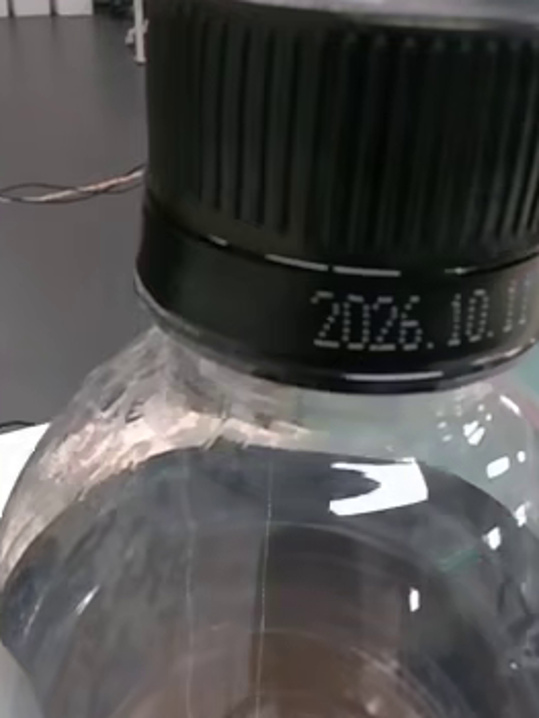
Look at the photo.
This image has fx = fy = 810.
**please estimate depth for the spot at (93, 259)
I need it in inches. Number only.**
94.6

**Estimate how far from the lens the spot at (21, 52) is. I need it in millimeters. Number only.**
4939

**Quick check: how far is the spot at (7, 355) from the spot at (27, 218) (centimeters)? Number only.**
92.1

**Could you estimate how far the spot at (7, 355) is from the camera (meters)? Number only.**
1.911

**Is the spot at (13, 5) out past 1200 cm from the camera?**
Nope

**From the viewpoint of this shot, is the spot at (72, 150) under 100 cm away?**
Nope

